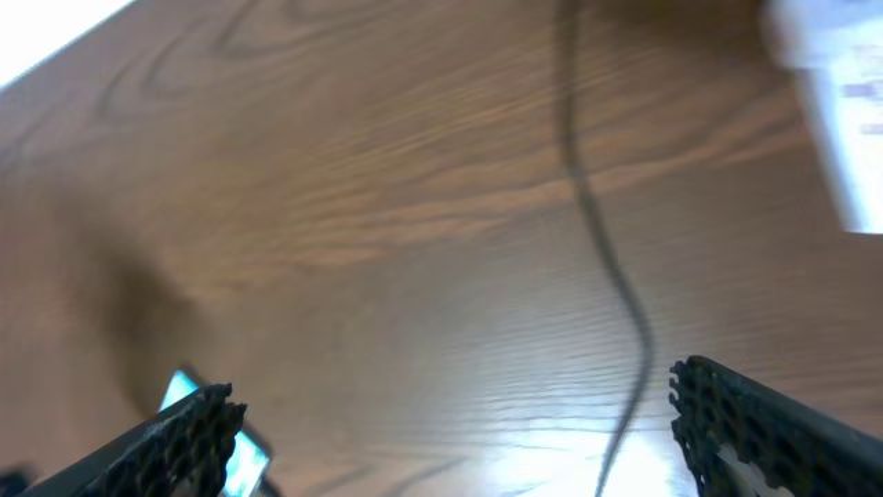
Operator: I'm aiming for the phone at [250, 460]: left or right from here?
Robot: Left, no doubt.
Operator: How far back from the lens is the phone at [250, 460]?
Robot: 43.6 cm.
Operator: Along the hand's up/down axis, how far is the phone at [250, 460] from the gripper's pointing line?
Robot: Nudge it 30.1 cm down.
